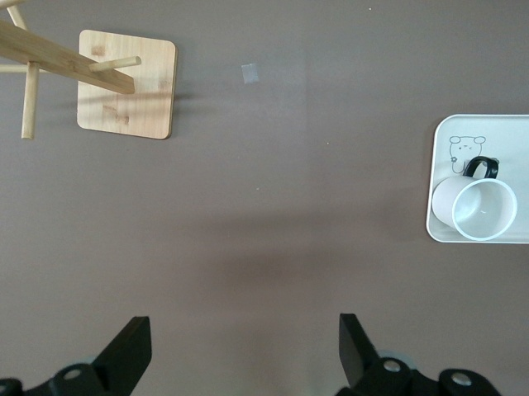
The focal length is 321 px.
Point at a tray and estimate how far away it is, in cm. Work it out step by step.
Pixel: (496, 136)
Opposite edges: (476, 243), (478, 115)
Apparent span = sqrt((478 - 476)^2 + (243 - 115)^2) = 128 px
True span: about 21.4 cm
Depth = focal length * true span / apparent span = 321 * 21.4 / 128 = 53.7 cm
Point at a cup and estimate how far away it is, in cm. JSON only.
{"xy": [475, 210], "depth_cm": 55.9}
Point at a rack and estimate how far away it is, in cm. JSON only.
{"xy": [124, 82], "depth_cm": 50.9}
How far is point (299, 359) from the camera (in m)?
0.622
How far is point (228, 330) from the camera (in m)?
0.617
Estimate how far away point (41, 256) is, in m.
0.606
